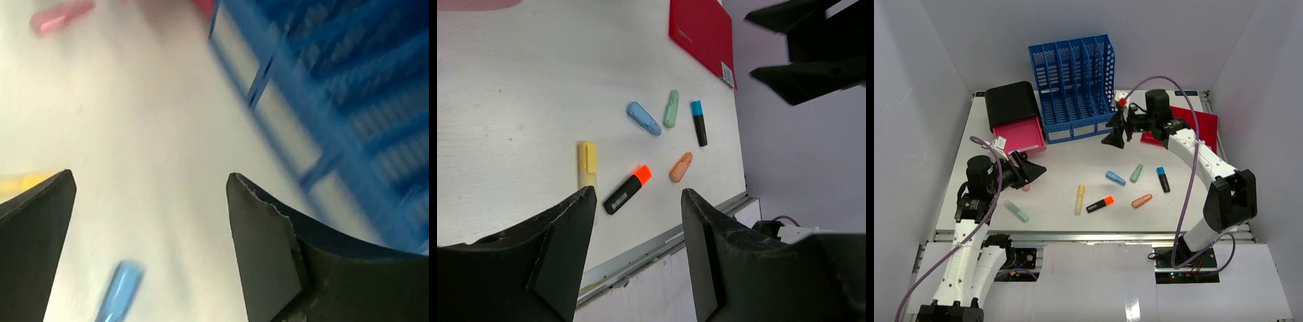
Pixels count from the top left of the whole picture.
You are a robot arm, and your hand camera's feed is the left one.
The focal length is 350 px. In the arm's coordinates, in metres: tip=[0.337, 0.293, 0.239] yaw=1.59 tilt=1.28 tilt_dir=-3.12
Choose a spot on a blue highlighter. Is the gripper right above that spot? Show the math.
Blue highlighter: at (115, 304)
Where the gripper would land: (160, 240)
Error right in the picture ≈ -0.042 m
Error up in the picture ≈ -0.060 m
Picture right, in the arm's axes = (cos(yaw), sin(yaw)) = (cos(1.59), sin(1.59)) = (-0.019, 1.000)
Picture up, in the arm's axes = (-sin(yaw), cos(yaw)) = (-1.000, -0.019)
Move = error right × picture right + error up × picture up = -0.042 × (-0.019, 1.000) + (-0.060) × (-1.000, -0.019) = (0.061, -0.041) m
Target = tip + move = (0.337, 0.293) + (0.061, -0.041) = (0.398, 0.252) m
Distance to move = √(0.061² + (-0.041)²) = 0.073 m
Lined up (within 0.02 m)? 0.073 ≥ 0.02, so no
